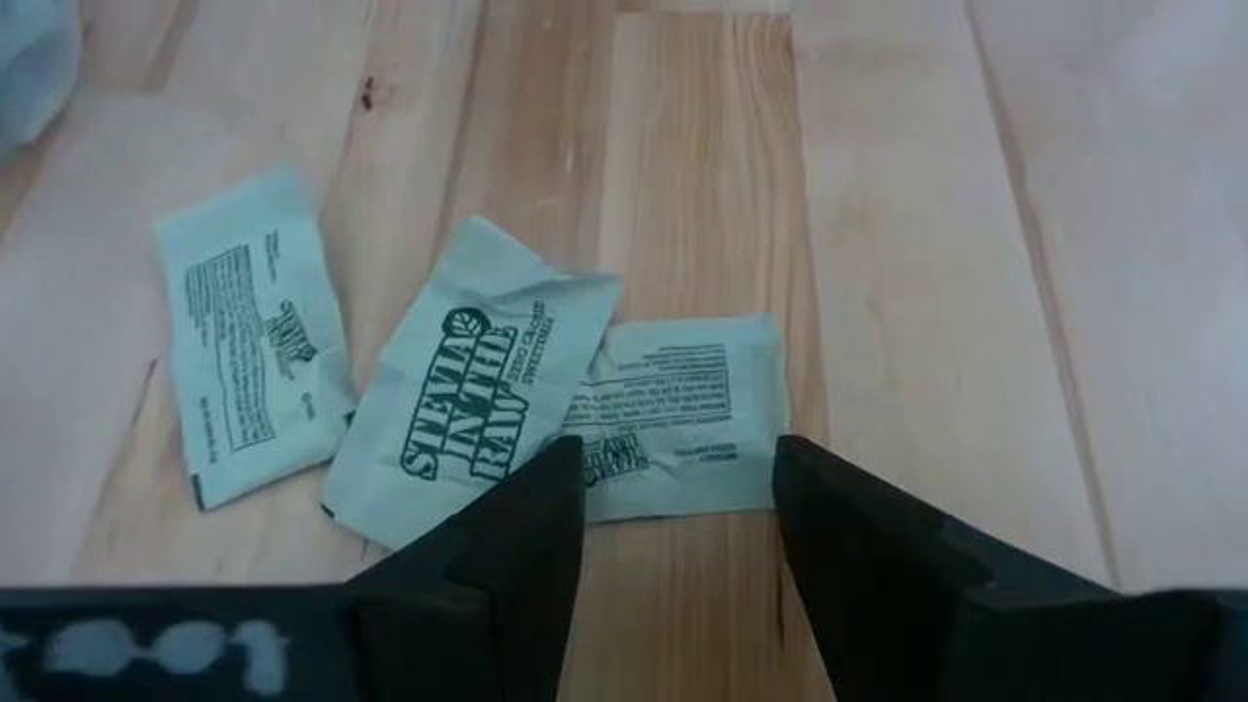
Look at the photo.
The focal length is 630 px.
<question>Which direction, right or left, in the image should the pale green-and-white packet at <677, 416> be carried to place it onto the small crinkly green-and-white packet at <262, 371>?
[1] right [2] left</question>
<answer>2</answer>
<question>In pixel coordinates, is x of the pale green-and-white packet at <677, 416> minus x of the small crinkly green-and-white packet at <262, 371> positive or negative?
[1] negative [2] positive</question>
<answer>2</answer>
